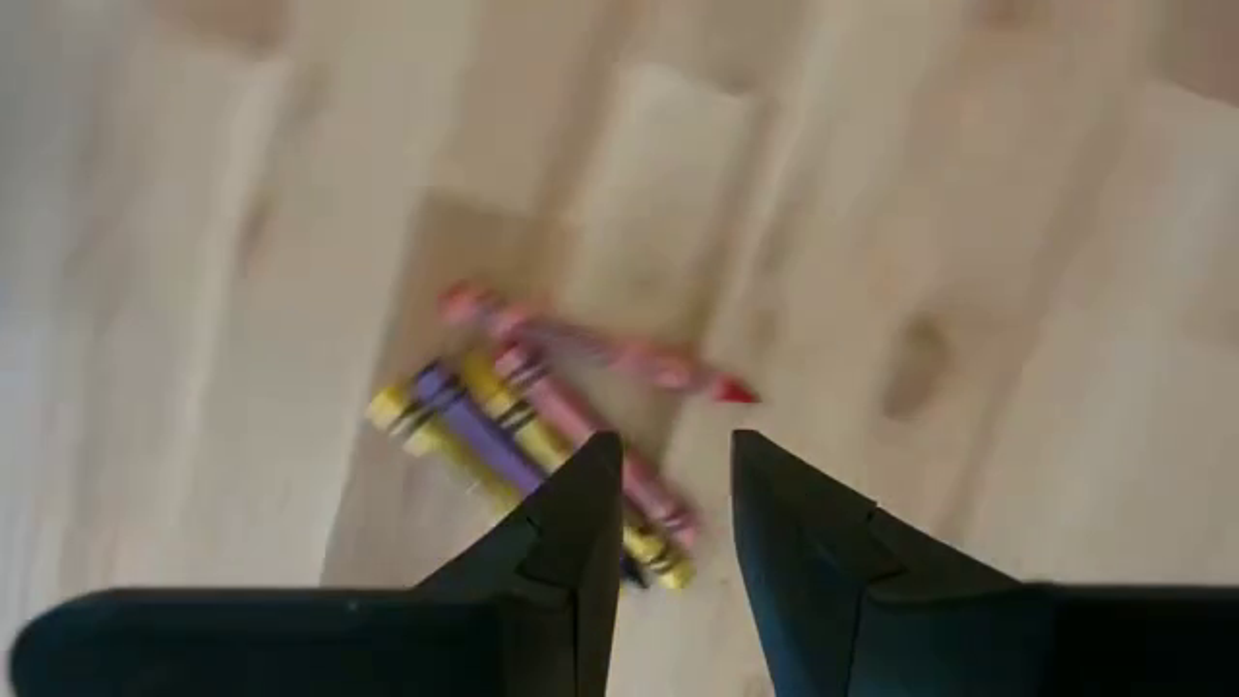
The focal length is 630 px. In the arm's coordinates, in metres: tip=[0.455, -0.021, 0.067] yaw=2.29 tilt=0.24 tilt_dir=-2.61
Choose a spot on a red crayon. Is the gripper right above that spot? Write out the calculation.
Red crayon: pixel (471, 303)
Spot straight below the gripper: (648, 390)
Gap right in the picture ≈ -0.050 m
Gap up in the picture ≈ 0.026 m
Picture right, in the arm's axes = (cos(yaw), sin(yaw)) = (cos(2.29), sin(2.29)) = (-0.659, 0.752)
Picture up, in the arm's axes = (-sin(yaw), cos(yaw)) = (-0.752, -0.659)
Move = gap right × picture right + gap up × picture up = -0.050 × (-0.659, 0.752) + 0.026 × (-0.752, -0.659) = (0.013, -0.055) m
Target = tip + move = (0.455, -0.021) + (0.013, -0.055) = (0.468, -0.076) m
Distance to move = √(0.013² + (-0.055)²) = 0.057 m
Lined up (within 0.02 m)? 0.057 ≥ 0.02, so no
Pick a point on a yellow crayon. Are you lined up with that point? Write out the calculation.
Yellow crayon: pixel (506, 407)
Spot straight below the gripper: (648, 390)
Gap right in the picture ≈ -0.040 m
Gap up in the picture ≈ -0.003 m
Picture right, in the arm's axes = (cos(yaw), sin(yaw)) = (cos(2.29), sin(2.29)) = (-0.659, 0.752)
Picture up, in the arm's axes = (-sin(yaw), cos(yaw)) = (-0.752, -0.659)
Move = gap right × picture right + gap up × picture up = -0.040 × (-0.659, 0.752) + (-0.003) × (-0.752, -0.659) = (0.029, -0.028) m
Target = tip + move = (0.455, -0.021) + (0.029, -0.028) = (0.484, -0.049) m
Distance to move = √(0.029² + (-0.028)²) = 0.040 m
Lined up (within 0.02 m)? 0.040 ≥ 0.02, so no
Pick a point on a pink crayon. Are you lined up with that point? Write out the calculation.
Pink crayon: pixel (562, 407)
Spot straight below the gripper: (648, 390)
Gap right in the picture ≈ -0.025 m
Gap up in the picture ≈ -0.004 m
Picture right, in the arm's axes = (cos(yaw), sin(yaw)) = (cos(2.29), sin(2.29)) = (-0.659, 0.752)
Picture up, in the arm's axes = (-sin(yaw), cos(yaw)) = (-0.752, -0.659)
Move = gap right × picture right + gap up × picture up = -0.025 × (-0.659, 0.752) + (-0.004) × (-0.752, -0.659) = (0.019, -0.016) m
Target = tip + move = (0.455, -0.021) + (0.019, -0.016) = (0.474, -0.037) m
Distance to move = √(0.019² + (-0.016)²) = 0.025 m
Lined up (within 0.02 m)? 0.025 ≥ 0.02, so no
